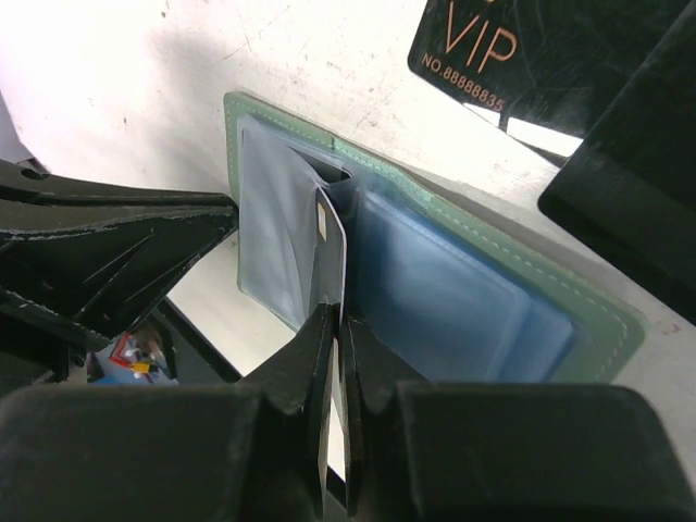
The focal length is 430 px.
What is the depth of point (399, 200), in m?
0.12
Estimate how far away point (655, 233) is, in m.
0.09
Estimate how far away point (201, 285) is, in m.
0.28
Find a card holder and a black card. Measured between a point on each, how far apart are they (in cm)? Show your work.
Card holder: pixel (472, 307), depth ≈ 11.5 cm
Black card: pixel (547, 64), depth ≈ 8.9 cm
Offset across the image ≈ 5.4 cm
Depth offset = 11.5 - 8.9 = 2.6 cm
Distance = √(offset across the image² + depth offset²) = √(5.4² + 2.6²) = 6.0 cm
